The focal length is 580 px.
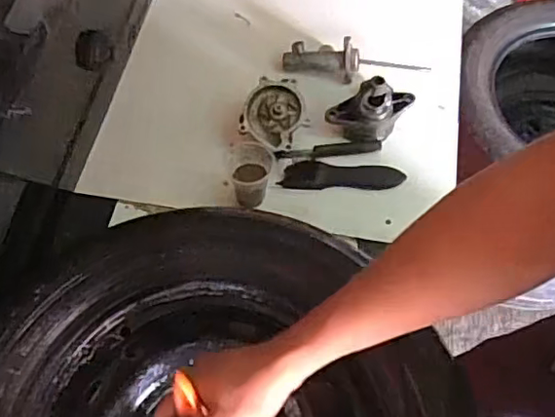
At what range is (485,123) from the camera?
1116 millimetres

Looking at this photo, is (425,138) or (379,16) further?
(379,16)

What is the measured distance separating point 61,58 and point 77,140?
4.98 inches

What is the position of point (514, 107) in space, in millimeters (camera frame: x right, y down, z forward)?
(571, -243, 1409)

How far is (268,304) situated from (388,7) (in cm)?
63.7

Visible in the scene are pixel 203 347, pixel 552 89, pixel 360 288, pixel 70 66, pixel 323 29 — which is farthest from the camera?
pixel 552 89

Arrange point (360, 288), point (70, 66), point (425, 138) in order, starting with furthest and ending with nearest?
point (425, 138) → point (70, 66) → point (360, 288)

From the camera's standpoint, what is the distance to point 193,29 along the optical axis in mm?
979

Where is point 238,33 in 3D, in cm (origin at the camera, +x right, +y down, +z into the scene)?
(-6.8, -30.2, 101.0)

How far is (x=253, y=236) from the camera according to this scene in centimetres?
64.5

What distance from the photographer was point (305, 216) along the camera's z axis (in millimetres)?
866

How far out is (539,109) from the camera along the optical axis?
4.587 feet

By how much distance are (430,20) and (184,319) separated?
68.0 centimetres

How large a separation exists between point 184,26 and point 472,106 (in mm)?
568

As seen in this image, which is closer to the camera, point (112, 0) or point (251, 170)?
point (251, 170)

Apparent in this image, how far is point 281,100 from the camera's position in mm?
878

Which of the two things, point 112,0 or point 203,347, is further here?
point 112,0

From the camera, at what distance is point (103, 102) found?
88.1cm

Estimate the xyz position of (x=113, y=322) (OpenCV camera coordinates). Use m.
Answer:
(-0.183, 0.126, 0.651)

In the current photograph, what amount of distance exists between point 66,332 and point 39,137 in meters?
0.354

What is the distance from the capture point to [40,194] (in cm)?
83.9

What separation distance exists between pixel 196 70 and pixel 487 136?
552 mm

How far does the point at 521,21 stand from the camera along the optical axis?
4.176 ft
